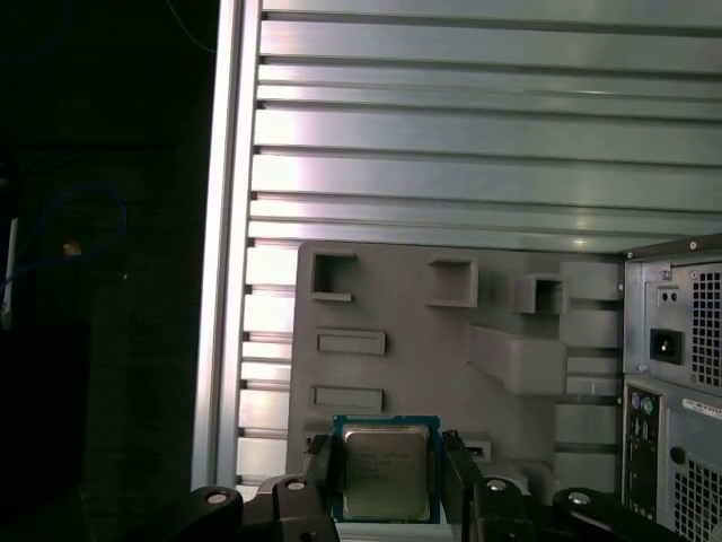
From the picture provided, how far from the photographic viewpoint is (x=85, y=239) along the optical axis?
125.2 cm

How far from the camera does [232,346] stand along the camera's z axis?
1.227 feet

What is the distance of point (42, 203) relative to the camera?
4.111ft

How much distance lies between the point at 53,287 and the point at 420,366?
1.27 m

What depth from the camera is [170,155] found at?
4.133 ft

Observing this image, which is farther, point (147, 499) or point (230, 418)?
point (147, 499)

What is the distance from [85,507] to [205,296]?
121.0 centimetres

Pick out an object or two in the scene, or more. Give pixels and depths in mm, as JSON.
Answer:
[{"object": "slatted tabletop", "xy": [451, 113], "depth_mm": 382}, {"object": "cpu", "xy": [385, 465], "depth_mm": 149}, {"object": "grey tray", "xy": [395, 294], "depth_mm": 369}]

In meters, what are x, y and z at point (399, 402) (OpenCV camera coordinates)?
(0.031, 0.103, 0.363)

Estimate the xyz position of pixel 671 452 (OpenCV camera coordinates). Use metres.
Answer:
(0.210, 0.119, 0.299)

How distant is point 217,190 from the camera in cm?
37.8

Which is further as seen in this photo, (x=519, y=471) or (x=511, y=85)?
(x=511, y=85)

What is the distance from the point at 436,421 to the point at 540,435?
0.823 feet

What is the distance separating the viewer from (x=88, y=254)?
125.0 centimetres

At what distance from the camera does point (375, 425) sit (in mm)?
152

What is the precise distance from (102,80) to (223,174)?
1.19 meters

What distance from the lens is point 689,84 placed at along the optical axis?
38.0 centimetres

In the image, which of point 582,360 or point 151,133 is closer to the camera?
point 582,360
